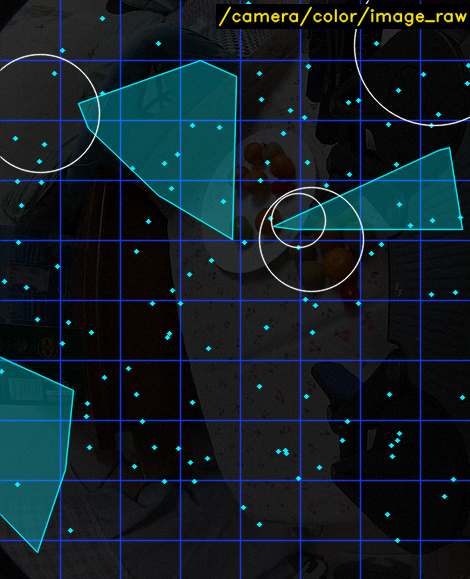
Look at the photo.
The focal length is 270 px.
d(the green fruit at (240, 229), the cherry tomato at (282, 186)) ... 3.0 in
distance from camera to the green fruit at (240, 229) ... 13.1 in
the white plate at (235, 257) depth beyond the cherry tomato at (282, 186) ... 2.3 in
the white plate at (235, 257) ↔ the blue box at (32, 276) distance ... 19.7 in
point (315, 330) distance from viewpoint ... 10.7 in
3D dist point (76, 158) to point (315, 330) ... 20.1 in
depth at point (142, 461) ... 17.4 in
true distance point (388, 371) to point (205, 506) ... 22.4 in
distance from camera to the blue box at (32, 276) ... 18.8 in
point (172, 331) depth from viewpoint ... 18.4 in
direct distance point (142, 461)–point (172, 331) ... 11.6 in
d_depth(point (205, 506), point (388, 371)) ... 13.9 in
